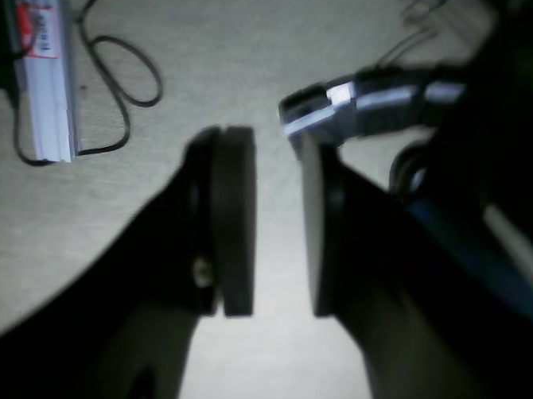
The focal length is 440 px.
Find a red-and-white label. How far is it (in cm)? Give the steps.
Pixel: (37, 20)
Endpoints: (35, 7), (43, 57)
Span in the image = sqrt((43 - 35)^2 + (57 - 7)^2) = 51 px
True span ≈ 7.5 cm
Depth = focal length * true span / span in the image = 440 * 7.5 / 51 = 64.7 cm
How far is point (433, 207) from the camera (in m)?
0.783
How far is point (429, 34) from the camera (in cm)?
77.7
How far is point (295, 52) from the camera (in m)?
0.782
